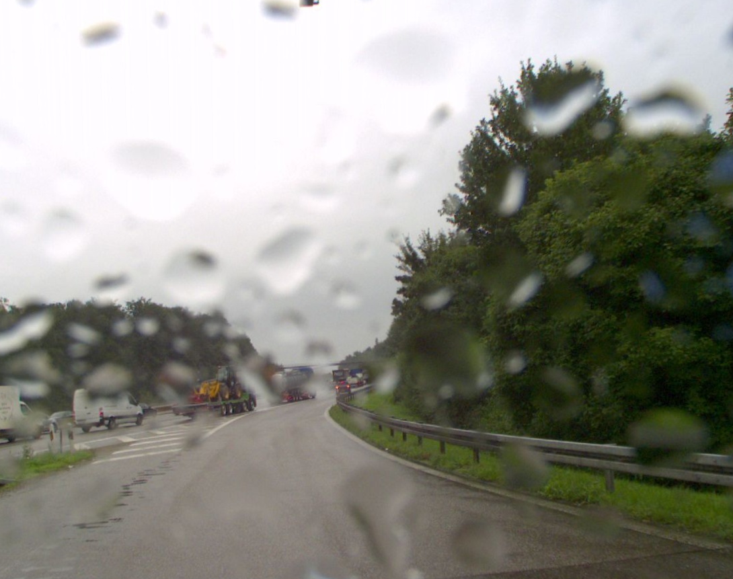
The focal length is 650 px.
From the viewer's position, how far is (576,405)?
13.6 m

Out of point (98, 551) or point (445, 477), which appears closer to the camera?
point (98, 551)

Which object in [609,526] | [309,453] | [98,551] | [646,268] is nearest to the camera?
[98,551]

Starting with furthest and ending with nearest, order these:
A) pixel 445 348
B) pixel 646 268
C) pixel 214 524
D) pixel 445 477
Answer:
pixel 445 348
pixel 646 268
pixel 445 477
pixel 214 524

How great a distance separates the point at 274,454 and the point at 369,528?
31.1 ft

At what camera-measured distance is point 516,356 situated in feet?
50.4

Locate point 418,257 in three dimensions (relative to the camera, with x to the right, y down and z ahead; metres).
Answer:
(2.73, -1.63, 38.32)

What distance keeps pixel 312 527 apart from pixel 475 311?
18790 mm

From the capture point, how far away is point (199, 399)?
42.9m

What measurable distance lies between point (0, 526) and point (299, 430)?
58.2 feet

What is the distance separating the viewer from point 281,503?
28.6 feet

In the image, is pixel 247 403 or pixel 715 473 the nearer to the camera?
pixel 715 473

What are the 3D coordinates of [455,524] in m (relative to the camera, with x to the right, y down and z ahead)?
(0.98, 2.60, 7.15)

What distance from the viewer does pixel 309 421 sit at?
32.2m

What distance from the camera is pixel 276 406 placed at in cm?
5572

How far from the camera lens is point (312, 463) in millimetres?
13710

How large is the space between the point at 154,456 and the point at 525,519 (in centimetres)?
1229

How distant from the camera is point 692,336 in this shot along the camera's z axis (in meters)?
14.0

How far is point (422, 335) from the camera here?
3234cm

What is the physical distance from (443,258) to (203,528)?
2462 cm

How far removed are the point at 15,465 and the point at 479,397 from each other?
17.8 m

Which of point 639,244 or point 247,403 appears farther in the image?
point 247,403

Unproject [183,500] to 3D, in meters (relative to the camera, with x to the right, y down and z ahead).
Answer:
(-2.75, 3.10, 9.19)
